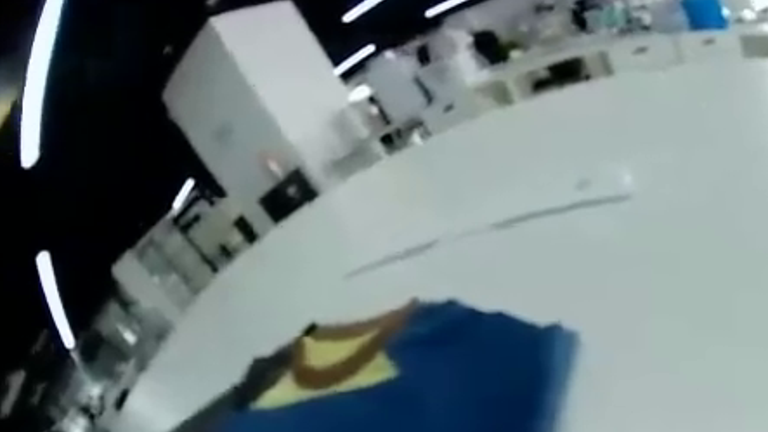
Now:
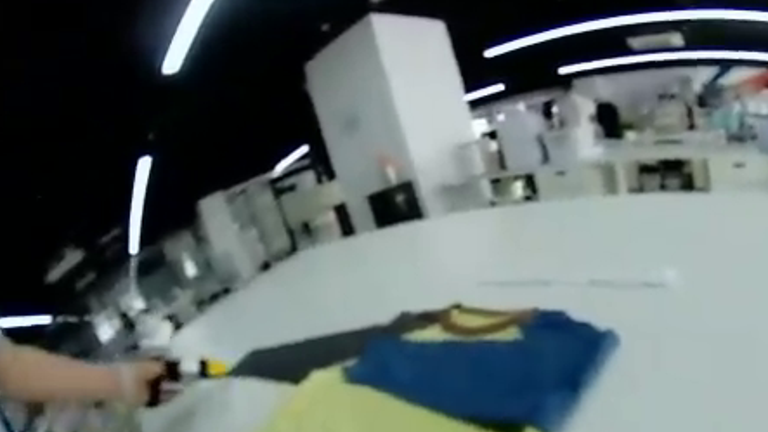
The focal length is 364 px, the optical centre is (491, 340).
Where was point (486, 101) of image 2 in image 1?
[359, 68]
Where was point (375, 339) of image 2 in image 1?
[225, 418]
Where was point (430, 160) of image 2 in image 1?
[312, 139]
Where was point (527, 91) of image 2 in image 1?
[399, 44]
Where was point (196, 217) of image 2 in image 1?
[116, 285]
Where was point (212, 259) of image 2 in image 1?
[143, 319]
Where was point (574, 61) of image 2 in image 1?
[440, 0]
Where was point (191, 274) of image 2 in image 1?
[132, 341]
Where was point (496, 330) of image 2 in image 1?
[361, 365]
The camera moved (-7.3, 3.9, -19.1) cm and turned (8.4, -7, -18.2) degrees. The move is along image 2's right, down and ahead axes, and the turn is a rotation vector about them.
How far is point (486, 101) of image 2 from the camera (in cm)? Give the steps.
Match in image 1: (359, 68)
Lens distortion: too large to triangulate
Estimated depth ~ 544.8 cm
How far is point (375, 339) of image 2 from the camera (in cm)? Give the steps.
Match in image 1: (225, 418)
Lens distortion: too large to triangulate
Estimated depth ~ 50.1 cm
